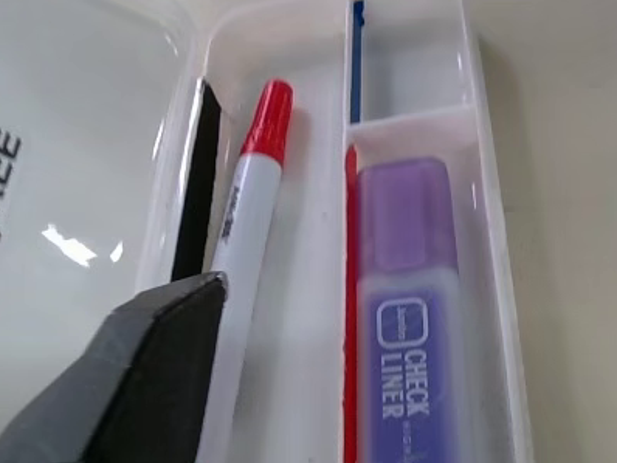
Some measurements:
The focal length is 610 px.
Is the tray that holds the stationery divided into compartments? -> Yes, it is.
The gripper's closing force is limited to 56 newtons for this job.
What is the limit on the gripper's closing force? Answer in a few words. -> 56 newtons
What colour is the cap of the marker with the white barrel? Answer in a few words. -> It is red.
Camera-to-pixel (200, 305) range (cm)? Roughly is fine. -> ~9 centimetres
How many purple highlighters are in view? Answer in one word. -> One
